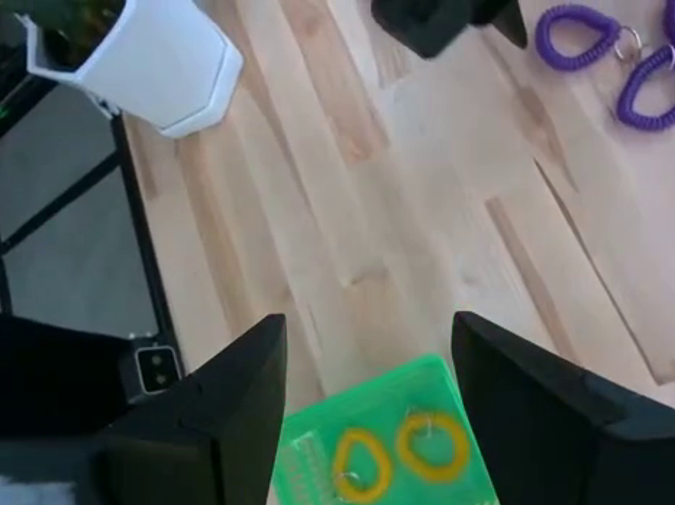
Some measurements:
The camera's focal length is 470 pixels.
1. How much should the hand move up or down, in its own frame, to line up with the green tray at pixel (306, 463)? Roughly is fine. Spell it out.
Twenty-three centimetres down
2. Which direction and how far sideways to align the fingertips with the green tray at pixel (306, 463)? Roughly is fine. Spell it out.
Three centimetres left
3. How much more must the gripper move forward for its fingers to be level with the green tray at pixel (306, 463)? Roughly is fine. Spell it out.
Twenty centimetres
